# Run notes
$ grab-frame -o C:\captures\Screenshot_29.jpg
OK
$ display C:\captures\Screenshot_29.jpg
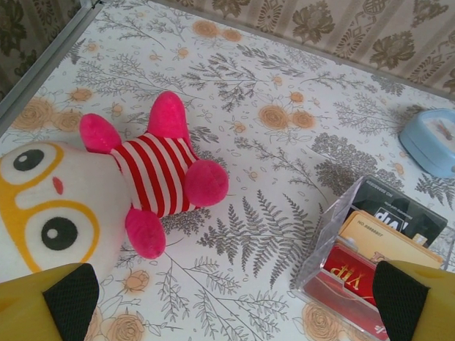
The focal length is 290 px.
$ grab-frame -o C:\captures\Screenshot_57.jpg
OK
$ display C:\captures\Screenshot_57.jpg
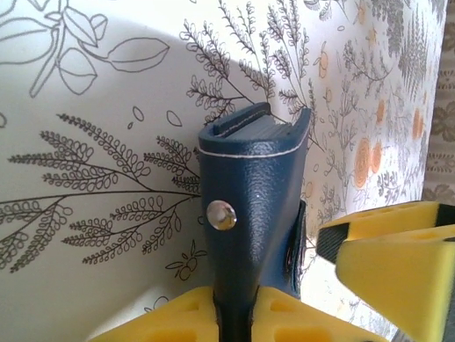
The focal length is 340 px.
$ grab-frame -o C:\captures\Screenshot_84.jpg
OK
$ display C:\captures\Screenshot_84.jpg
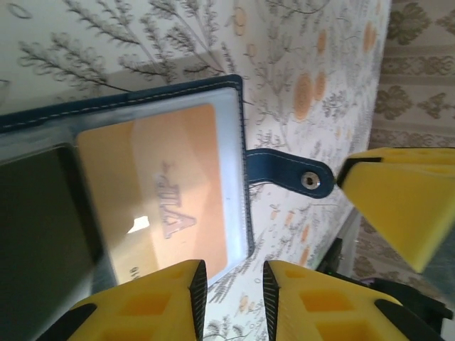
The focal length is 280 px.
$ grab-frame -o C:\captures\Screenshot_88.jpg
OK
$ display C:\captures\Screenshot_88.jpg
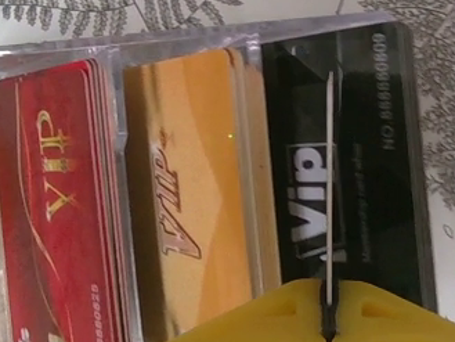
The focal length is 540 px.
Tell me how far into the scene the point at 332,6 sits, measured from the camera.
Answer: approximately 18.3 centimeters
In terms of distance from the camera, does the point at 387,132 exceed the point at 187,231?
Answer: no
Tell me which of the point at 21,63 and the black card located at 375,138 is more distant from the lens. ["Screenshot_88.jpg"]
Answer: the point at 21,63
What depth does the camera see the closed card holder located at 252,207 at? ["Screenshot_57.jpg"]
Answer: approximately 7.2 centimeters
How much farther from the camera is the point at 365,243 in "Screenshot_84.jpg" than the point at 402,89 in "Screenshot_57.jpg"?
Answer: 32.1 centimeters
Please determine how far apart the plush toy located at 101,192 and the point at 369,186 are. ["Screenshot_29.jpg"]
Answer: approximately 23.6 centimeters
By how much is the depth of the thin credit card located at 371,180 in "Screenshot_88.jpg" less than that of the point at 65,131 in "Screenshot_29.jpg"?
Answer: 18.1 centimeters
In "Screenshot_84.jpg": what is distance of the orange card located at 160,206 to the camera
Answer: approximately 10.7 centimeters
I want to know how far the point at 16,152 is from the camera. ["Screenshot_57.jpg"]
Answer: approximately 6.9 centimeters
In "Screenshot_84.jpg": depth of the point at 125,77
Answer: approximately 10.0 centimeters
